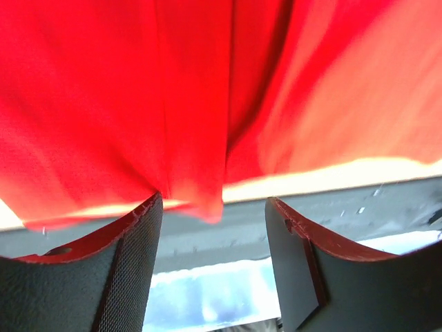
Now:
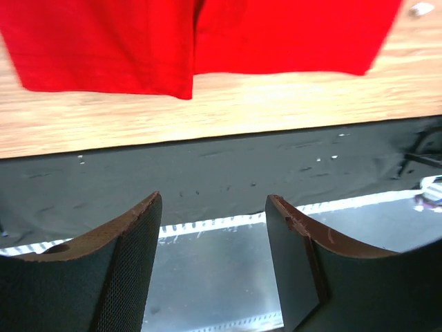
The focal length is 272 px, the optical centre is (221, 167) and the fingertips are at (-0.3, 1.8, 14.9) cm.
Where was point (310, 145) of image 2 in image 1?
[337, 202]
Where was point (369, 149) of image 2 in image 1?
[403, 201]
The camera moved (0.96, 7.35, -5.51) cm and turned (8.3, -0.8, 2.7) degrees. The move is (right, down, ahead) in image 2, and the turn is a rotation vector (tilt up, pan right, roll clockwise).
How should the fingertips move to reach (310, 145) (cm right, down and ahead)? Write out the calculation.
Same point in image 1: (337, 202)
Lens distortion: small
Corrected for the turn = (337, 202) rotated by (-8.3, 0.8, -2.7) degrees = (347, 238)
Parallax in y = 238 − 145 = 93 px
Pixels from centre = 238 − 167 = 71 px
Depth = (focal length × move down − pixels from centre × move ahead) / parallax = (272 × 7.35 − 71 × (-5.51)) / 93 = (1999.2 − (-391.21)) / 93 = 2390.41 / 93 = 25.7 cm
Right of the camera = (x − centre x) × depth / focal length = (310 − 221) × 25.7 / 272 = 8.4 cm
Down from the camera = (y − centre y) × depth / focal length = (145 − 167) × 25.7 / 272 = -2.1 cm
Offset = (right, down, depth) − fingertips = (8.4, -2.1, 25.7) − (-0.3, 1.8, 14.9) = (8.7, -3.9, 10.8) cm
Between the fingers? no
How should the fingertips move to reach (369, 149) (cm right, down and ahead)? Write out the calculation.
Same point in image 1: (403, 201)
Lens distortion: small
Corrected for the turn = (403, 201) rotated by (-8.3, 0.8, -2.7) degrees = (416, 233)
Parallax in y = 233 − 149 = 84 px
Pixels from centre = 233 − 167 = 66 px
Depth = (focal length × move down − pixels from centre × move ahead) / parallax = (272 × 7.35 − 66 × (-5.51)) / 84 = (1999.2 − (-363.66)) / 84 = 2362.86 / 84 = 28.1 cm
Right of the camera = (x − centre x) × depth / focal length = (369 − 221) × 28.1 / 272 = 15.3 cm
Down from the camera = (y − centre y) × depth / focal length = (149 − 167) × 28.1 / 272 = -1.9 cm
Offset = (right, down, depth) − fingertips = (15.3, -1.9, 28.1) − (-0.3, 1.8, 14.9) = (15.6, -3.7, 13.2) cm
Between the fingers? no
